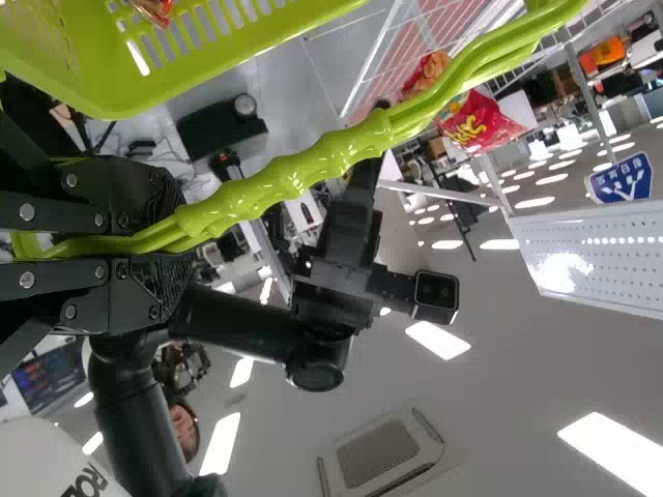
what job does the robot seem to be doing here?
it seems to be carrying or moving a green shopping basket by its handles.
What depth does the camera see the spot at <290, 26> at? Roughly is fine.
approximately 13 in
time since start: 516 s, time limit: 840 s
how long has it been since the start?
it's been 516 seconds since the start.
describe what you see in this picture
a black robot gripper is holding the lime green handles of a plastic basket, with a robot arm, wire racks, red snack bags and ceiling lights around it.
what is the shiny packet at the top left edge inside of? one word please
basket
